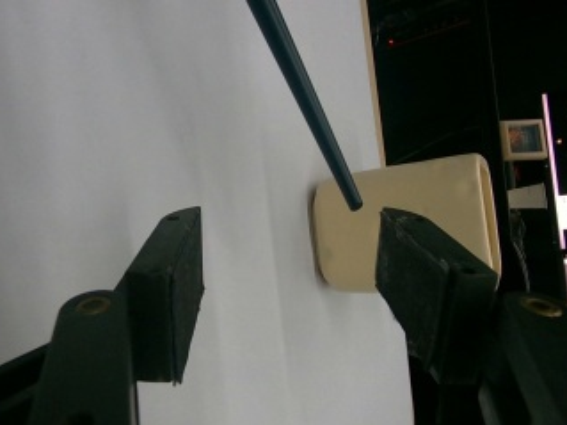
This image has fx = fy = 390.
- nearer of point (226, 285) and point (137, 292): point (137, 292)
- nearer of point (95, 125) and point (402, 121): point (95, 125)
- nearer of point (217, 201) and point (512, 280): point (217, 201)
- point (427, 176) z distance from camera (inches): 9
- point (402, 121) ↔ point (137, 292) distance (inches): 78
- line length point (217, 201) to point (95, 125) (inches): 3
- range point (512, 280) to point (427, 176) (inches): 33
